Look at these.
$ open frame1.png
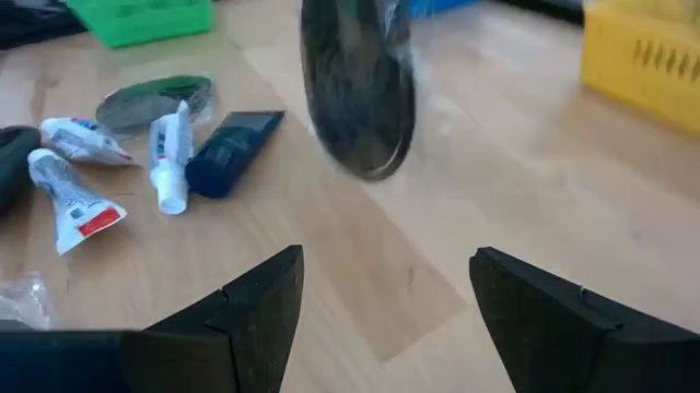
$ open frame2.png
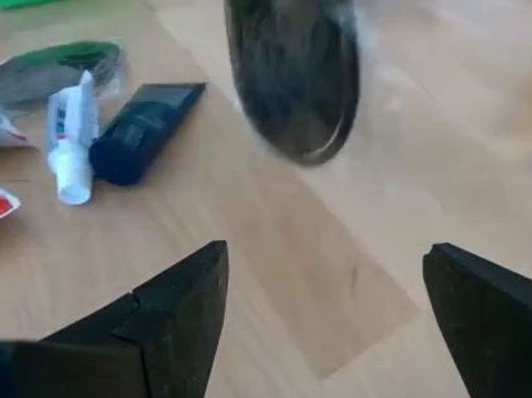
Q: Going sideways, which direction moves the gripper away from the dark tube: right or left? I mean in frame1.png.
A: right
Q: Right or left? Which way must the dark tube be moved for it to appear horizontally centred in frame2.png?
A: right
